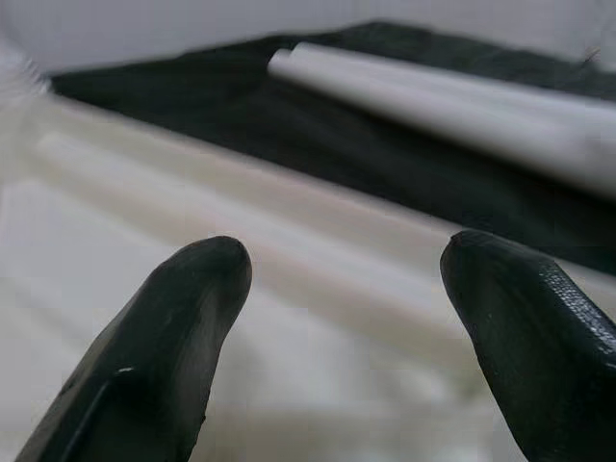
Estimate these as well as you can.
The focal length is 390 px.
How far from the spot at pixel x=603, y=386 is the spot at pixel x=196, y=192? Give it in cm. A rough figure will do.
about 19 cm
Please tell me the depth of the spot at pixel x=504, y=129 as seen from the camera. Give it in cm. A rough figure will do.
about 27 cm
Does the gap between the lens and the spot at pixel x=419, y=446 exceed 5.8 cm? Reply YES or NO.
YES
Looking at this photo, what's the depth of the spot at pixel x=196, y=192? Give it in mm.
about 211 mm
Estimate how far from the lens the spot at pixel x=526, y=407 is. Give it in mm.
about 67 mm
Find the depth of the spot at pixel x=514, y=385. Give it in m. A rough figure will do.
about 0.07 m
